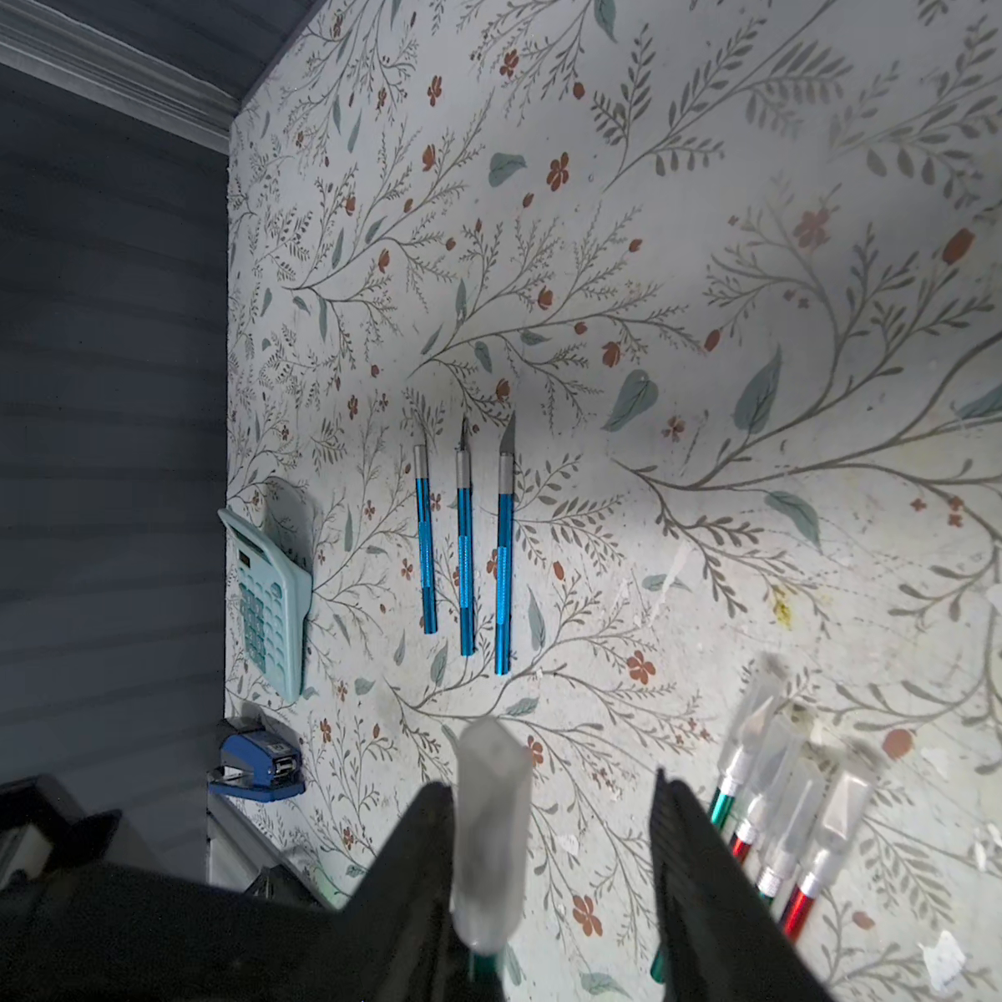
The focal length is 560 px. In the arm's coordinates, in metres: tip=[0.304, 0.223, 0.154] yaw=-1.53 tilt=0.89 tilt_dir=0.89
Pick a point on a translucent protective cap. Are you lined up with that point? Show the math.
Translucent protective cap: at (766, 690)
Going straight down, the gripper lands at: (563, 812)
Error right in the image ≈ -0.023 m (measured parallel to the ground, though from here the point appears right of the landing spot)
Error up in the image ≈ -0.010 m (measured parallel to the ground, though from here the point appears above the landing spot)
Image right, in the arm's axes = (cos(yaw), sin(yaw)) = (cos(-1.53), sin(-1.53)) = (0.041, -0.999)
Image up, in the arm's axes = (-sin(yaw), cos(yaw)) = (0.999, 0.041)
Move = error right × image right + error up × image up = -0.023 × (0.041, -0.999) + (-0.010) × (0.999, 0.041) = (-0.011, 0.023) m
Goal = tip + move = (0.304, 0.223) + (-0.011, 0.023) = (0.293, 0.246) m
Length of the move = √((-0.011)² + 0.023²) = 0.025 m
Lined up (within 0.02 m)? 0.025 ≥ 0.02, so no
